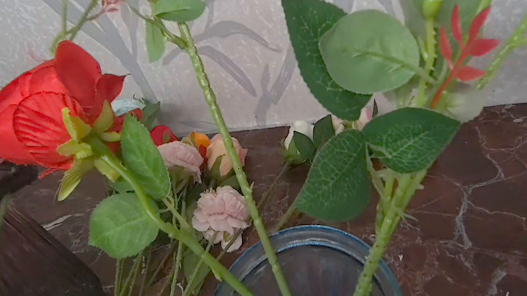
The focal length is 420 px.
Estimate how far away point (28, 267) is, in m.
0.441
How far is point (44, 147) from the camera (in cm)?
24.0
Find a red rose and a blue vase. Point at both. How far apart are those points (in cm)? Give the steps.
Red rose: pixel (20, 120), depth: about 23.5 cm
Blue vase: pixel (322, 254), depth: about 24.1 cm
Offset in the image plane: about 18.5 cm
Depth offset = 24.1 - 23.5 = 0.6 cm
Total distance = sqrt(offset in the image plane^2 + depth offset^2) = sqrt(18.5^2 + 0.6^2) = 18.5 cm
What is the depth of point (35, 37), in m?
0.769
